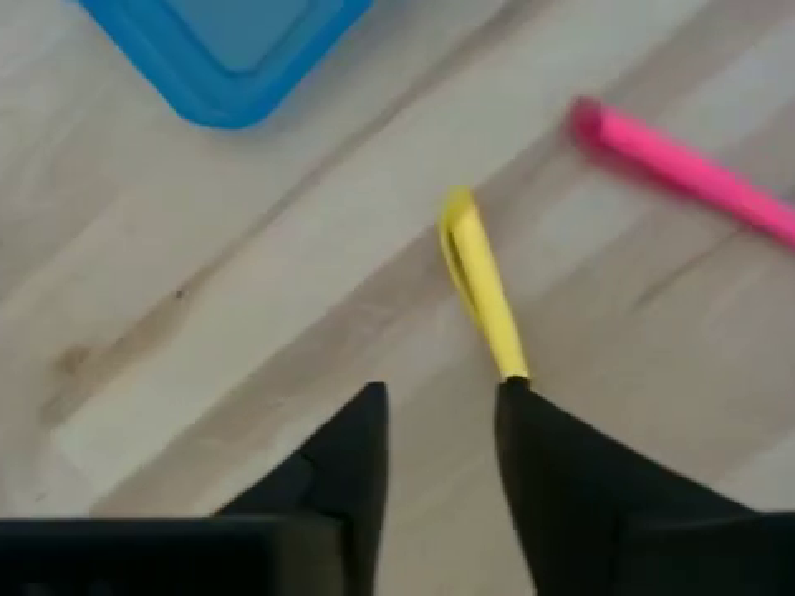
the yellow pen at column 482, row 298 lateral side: right
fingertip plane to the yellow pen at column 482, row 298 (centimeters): 8.5
